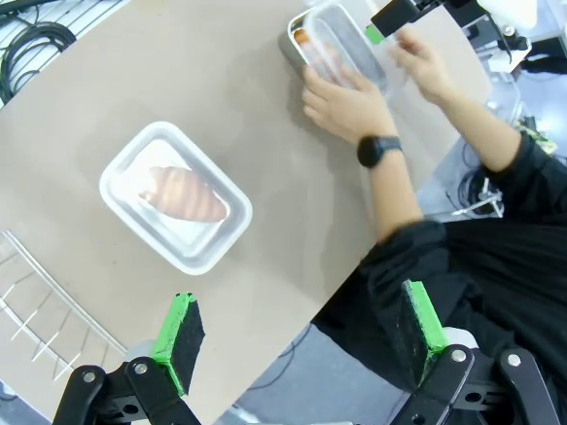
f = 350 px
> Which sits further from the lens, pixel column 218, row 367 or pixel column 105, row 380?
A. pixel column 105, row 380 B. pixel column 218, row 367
B. pixel column 218, row 367
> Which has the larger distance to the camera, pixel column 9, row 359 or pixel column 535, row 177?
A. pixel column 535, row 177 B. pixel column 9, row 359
A. pixel column 535, row 177
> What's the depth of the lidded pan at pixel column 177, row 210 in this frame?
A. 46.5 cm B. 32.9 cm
A. 46.5 cm
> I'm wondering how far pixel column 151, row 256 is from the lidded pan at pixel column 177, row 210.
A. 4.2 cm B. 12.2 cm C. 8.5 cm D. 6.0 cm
C. 8.5 cm
